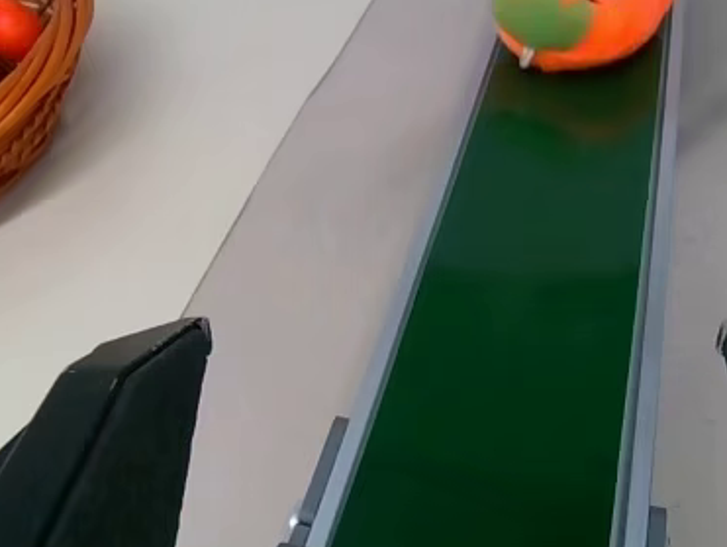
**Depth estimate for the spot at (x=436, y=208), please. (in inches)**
11.7 inches

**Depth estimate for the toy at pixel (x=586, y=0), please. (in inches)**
12.5 inches

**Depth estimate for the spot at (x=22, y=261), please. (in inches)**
15.4 inches

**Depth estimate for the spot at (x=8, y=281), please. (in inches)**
15.0 inches

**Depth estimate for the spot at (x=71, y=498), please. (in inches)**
2.5 inches

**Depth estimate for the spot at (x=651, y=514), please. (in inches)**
8.2 inches

